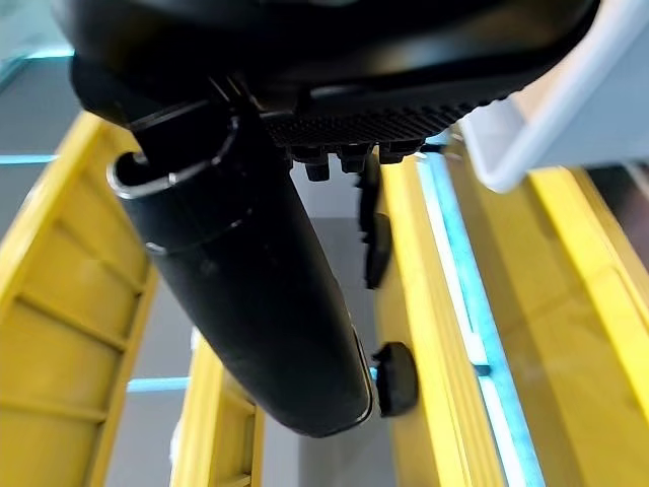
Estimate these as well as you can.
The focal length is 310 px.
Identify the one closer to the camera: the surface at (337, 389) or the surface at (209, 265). surface at (209, 265)
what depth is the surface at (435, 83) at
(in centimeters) 5.5
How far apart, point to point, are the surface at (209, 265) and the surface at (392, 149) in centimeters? 9.3
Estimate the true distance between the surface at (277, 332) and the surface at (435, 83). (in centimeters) 6.4
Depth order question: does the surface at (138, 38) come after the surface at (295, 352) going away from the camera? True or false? False
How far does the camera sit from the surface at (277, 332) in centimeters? 7.8
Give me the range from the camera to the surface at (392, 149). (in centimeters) 12.7
